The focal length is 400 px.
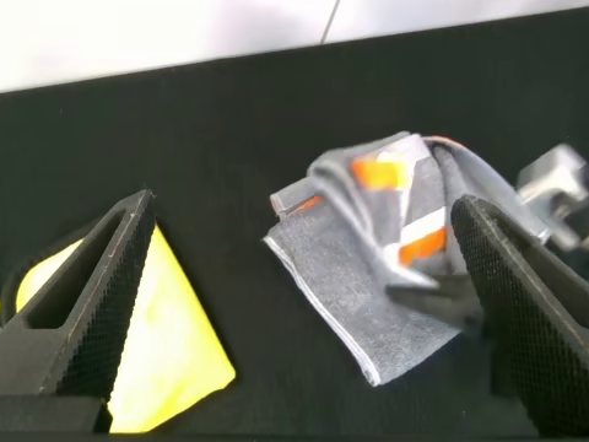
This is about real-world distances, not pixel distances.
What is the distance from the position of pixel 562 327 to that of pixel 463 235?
0.136ft

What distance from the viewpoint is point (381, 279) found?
324mm

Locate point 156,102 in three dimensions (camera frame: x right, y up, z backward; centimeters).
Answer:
(-13.6, 11.6, -38.0)

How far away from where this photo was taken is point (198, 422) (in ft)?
0.993

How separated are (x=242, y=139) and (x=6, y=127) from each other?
0.705 ft

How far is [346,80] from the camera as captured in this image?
43.7 centimetres

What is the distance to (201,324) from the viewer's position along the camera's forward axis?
11.49 inches

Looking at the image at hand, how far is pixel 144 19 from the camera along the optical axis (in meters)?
0.336

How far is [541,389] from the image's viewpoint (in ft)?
0.267

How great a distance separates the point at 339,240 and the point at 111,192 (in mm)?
208

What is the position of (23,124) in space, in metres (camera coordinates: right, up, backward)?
(-0.248, 0.088, -0.344)

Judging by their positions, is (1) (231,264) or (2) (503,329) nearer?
(2) (503,329)

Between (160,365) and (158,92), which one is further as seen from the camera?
(158,92)

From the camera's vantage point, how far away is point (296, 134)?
40.3 centimetres

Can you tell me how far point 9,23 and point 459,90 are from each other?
1.476 ft

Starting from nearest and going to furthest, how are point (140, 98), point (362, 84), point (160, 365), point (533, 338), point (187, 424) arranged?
point (533, 338) < point (160, 365) < point (187, 424) < point (140, 98) < point (362, 84)

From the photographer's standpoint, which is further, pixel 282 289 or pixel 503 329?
pixel 282 289

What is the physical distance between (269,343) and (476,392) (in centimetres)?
18.9

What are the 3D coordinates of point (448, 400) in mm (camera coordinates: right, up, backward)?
(133, -156, -352)

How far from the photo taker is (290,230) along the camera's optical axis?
0.356 meters

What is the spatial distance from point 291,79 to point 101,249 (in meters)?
0.365

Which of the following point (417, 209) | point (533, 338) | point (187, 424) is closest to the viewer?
point (533, 338)

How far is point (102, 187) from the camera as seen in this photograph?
0.342 m
